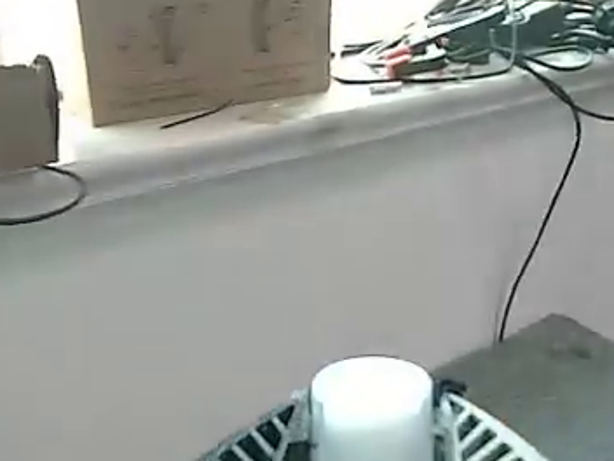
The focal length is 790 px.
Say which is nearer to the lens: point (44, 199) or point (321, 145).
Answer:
point (44, 199)
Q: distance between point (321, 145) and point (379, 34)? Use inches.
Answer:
12.6
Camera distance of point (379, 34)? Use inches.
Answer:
32.8
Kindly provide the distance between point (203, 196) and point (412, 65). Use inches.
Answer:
8.3
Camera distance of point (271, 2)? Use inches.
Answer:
22.0
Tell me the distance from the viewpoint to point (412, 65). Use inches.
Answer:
24.8
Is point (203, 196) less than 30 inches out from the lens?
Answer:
yes
